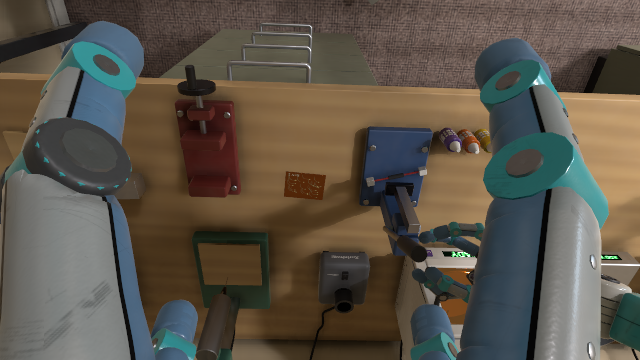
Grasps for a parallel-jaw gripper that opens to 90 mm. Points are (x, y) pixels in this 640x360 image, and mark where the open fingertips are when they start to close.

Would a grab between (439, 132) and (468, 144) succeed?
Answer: No

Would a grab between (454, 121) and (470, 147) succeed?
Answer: No

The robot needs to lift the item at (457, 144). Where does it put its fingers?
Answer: [[447, 159], [456, 124]]

